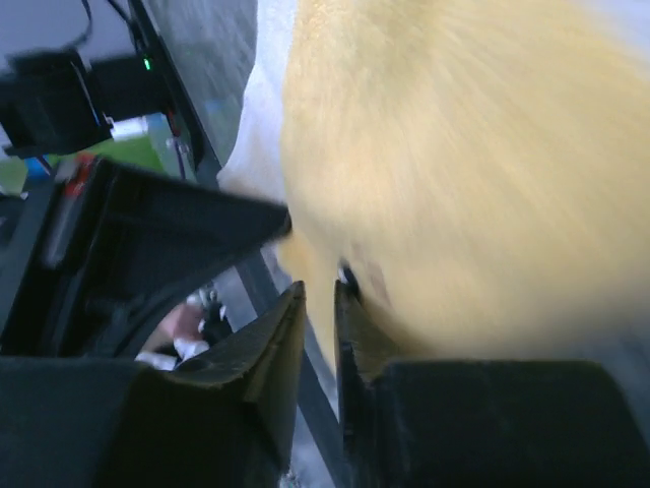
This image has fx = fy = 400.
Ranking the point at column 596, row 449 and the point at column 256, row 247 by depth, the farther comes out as the point at column 256, row 247.
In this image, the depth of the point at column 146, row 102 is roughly 40.1 centimeters.
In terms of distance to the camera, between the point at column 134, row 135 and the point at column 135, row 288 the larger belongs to the point at column 134, row 135.
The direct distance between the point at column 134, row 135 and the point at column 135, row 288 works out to 109.2 centimeters.
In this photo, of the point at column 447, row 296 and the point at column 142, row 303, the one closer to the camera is the point at column 447, row 296.
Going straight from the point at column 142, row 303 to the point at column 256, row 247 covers 5.6 centimeters.
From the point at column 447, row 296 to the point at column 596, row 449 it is 8.7 centimeters.
